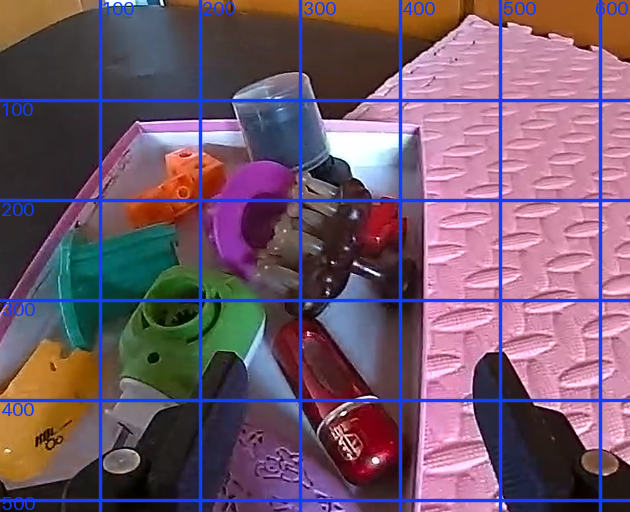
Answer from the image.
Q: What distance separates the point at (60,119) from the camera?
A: ~492 millimetres
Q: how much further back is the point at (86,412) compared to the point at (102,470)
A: ~124 millimetres
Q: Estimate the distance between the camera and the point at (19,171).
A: ~425 millimetres
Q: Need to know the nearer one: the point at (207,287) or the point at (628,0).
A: the point at (207,287)
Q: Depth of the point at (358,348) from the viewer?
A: ~216 millimetres
